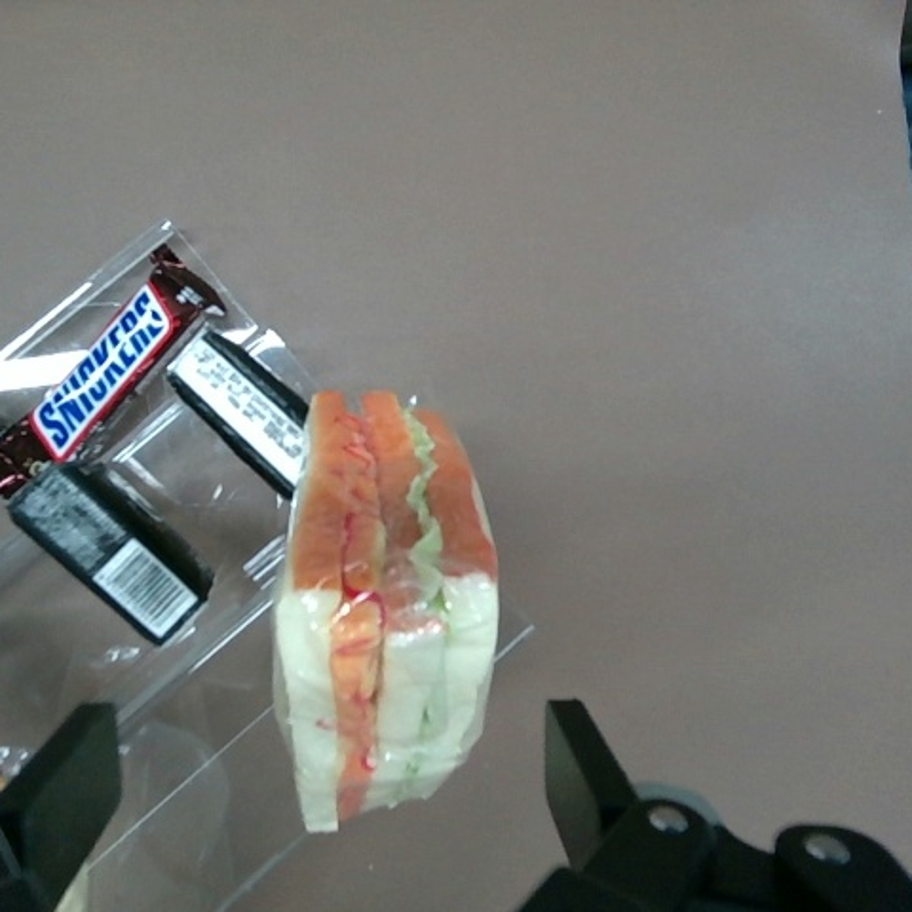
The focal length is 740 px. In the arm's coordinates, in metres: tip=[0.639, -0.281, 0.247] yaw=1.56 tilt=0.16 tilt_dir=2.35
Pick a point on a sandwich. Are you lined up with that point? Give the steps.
Sandwich: at (386, 608)
Spot straight below the gripper: (335, 681)
Offset right in the image ≈ 0.011 m
Offset up in the image ≈ 0.019 m
Image right, in the arm's axes = (cos(yaw), sin(yaw)) = (cos(1.56), sin(1.56)) = (0.011, 1.000)
Image up, in the arm's axes = (-sin(yaw), cos(yaw)) = (-1.000, 0.011)
Move = offset right × image right + offset up × image up = 0.011 × (0.011, 1.000) + 0.019 × (-1.000, 0.011) = (-0.019, 0.011) m
Goal = tip + move = (0.639, -0.281) + (-0.019, 0.011) = (0.620, -0.270) m
Distance to move = √((-0.019)² + 0.011²) = 0.022 m
Lined up (within 0.02 m)? 0.022 ≥ 0.02, so no
